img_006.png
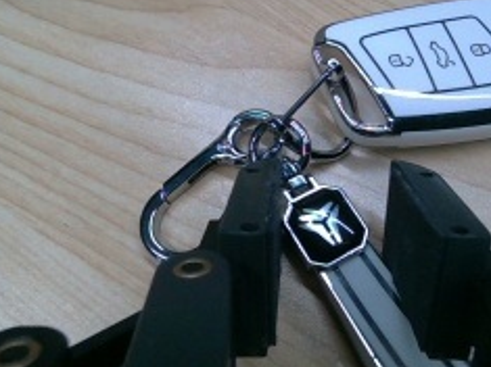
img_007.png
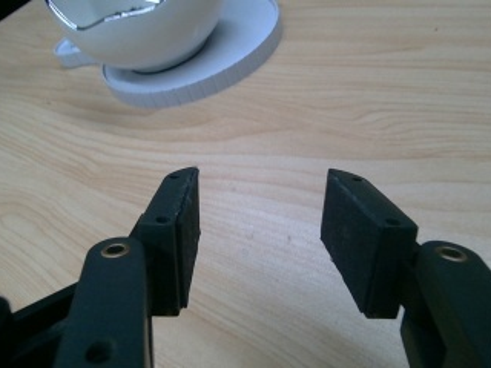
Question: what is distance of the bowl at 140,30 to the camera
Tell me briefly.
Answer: Depth: 8.6 inches.

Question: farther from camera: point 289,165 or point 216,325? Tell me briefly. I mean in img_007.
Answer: It would be point 289,165.

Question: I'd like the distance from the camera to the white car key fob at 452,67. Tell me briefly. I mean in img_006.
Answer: Approximately 4.3 inches.

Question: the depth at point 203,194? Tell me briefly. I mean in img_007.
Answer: I'd say 7.7 inches.

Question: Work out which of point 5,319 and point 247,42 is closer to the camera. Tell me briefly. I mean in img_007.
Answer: Point 5,319 sits closer.

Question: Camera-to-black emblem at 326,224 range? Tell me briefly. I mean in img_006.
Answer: Roughly 4.0 inches from the viewpoint.

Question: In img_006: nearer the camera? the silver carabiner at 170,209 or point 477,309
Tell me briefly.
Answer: I'd say point 477,309.

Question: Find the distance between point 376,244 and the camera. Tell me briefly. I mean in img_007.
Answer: Point 376,244 sits about 2.9 inches away.

